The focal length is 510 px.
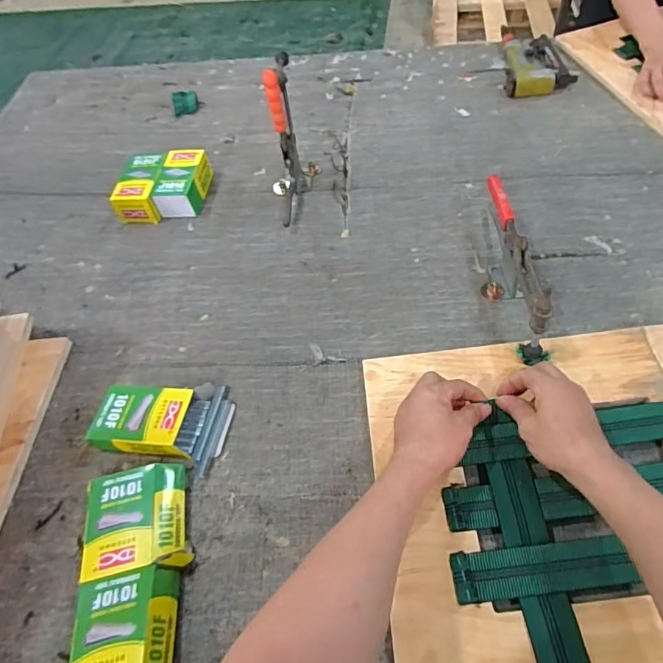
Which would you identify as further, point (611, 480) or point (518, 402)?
point (518, 402)

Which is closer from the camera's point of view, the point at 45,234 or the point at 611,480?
the point at 611,480

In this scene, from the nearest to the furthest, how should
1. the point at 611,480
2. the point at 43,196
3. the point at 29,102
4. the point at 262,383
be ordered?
the point at 611,480, the point at 262,383, the point at 43,196, the point at 29,102

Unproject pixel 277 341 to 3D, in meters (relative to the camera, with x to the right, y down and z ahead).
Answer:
(-0.072, 0.013, 0.722)

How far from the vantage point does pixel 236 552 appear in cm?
57.1

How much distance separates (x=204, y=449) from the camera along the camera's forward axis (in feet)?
2.106

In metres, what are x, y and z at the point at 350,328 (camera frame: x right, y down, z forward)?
(0.030, -0.004, 0.713)

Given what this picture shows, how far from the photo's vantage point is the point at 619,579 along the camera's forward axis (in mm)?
475

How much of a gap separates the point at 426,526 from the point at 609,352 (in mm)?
314

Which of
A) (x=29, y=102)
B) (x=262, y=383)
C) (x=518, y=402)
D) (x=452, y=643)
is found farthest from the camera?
(x=29, y=102)

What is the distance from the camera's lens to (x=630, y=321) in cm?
63.9

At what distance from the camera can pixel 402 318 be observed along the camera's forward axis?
0.702 metres

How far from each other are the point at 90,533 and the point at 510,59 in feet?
3.624

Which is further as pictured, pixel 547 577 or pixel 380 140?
pixel 380 140

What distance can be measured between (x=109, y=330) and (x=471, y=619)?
61.0 centimetres

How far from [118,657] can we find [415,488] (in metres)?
0.313

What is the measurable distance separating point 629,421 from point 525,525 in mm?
184

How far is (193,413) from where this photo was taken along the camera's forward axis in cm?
66.6

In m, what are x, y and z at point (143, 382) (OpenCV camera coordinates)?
(-0.245, 0.067, 0.717)

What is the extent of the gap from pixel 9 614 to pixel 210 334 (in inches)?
14.65

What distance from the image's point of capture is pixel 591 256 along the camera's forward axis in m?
0.717

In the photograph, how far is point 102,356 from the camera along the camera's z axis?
76.0 centimetres

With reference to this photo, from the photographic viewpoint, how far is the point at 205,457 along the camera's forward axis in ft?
2.088
